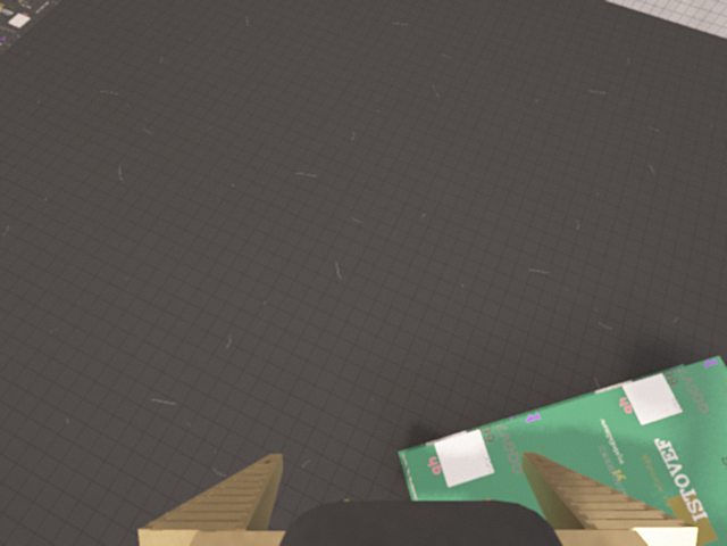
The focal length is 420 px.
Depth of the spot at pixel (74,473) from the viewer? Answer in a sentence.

Measured from the camera, the spot at pixel (74,473) is 24.0 cm away.

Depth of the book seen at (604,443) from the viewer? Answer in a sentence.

Measured from the camera, the book seen at (604,443) is 22.4 cm away.

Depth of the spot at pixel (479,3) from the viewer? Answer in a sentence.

Measured from the camera, the spot at pixel (479,3) is 39.8 cm away.

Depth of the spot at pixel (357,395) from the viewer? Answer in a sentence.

Measured from the camera, the spot at pixel (357,395) is 26.0 cm away.

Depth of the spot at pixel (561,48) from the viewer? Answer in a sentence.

Measured from the camera, the spot at pixel (561,48) is 37.8 cm away.

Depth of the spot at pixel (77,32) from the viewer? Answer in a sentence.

Measured from the camera, the spot at pixel (77,32) is 37.2 cm away.

